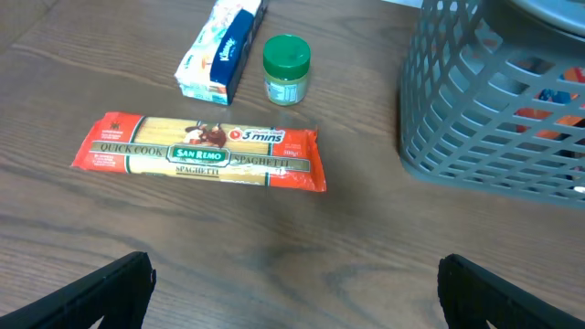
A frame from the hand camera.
1. Along the gripper's pointing direction, would the green-lidded jar lie beyond a 30 centimetres advance? Answer yes or no.
Yes
2. With a tolerance of 2 centimetres, is the gripper pointed at the green-lidded jar? Answer yes or no.
No
